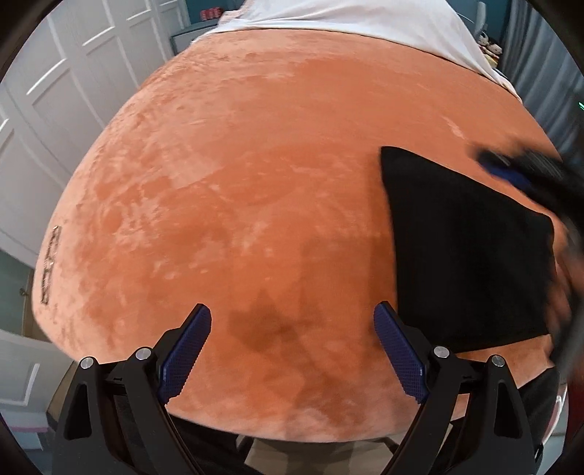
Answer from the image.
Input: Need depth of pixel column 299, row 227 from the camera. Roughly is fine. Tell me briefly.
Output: Roughly 0.22m from the viewpoint.
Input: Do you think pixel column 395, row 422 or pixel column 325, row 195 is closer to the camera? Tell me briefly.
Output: Pretty sure it's pixel column 395, row 422.
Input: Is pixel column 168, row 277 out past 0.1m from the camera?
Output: Yes
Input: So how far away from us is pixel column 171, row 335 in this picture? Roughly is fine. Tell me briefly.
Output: About 0.08m from the camera.
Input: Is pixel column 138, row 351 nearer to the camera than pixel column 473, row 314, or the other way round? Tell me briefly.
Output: pixel column 138, row 351
